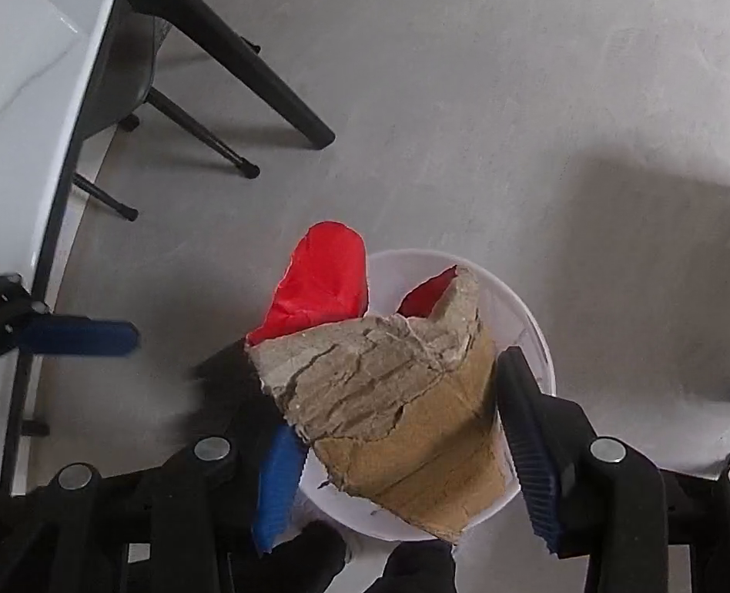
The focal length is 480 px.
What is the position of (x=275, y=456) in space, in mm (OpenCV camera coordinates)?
(-18, 31, 88)

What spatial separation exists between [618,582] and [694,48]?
3.983 feet

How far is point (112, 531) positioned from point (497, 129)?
3.268 feet

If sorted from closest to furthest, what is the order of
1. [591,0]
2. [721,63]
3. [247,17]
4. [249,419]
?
[249,419]
[721,63]
[591,0]
[247,17]

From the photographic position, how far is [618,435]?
0.754 metres

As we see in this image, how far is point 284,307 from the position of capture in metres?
0.102

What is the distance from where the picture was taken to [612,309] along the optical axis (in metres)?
0.794

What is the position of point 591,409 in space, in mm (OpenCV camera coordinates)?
(405, 215, 779)

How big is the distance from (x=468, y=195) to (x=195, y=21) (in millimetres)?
610

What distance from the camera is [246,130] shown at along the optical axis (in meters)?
1.142

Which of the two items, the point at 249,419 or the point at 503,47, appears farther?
the point at 503,47

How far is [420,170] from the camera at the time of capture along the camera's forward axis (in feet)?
3.167

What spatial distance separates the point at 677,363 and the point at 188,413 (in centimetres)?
104.7

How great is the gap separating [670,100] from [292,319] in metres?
1.063

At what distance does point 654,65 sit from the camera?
2.723ft

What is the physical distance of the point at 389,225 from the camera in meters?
0.965

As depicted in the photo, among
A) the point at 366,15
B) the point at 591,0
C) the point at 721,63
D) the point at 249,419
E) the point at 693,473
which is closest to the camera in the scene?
the point at 249,419

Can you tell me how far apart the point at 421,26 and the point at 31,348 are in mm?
1143

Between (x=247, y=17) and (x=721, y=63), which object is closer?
(x=721, y=63)

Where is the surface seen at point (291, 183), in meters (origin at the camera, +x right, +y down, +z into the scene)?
(-0.172, -0.257, 1.063)

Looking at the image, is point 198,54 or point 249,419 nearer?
point 249,419

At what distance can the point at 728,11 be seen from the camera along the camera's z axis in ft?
2.536

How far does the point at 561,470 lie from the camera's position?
73 mm
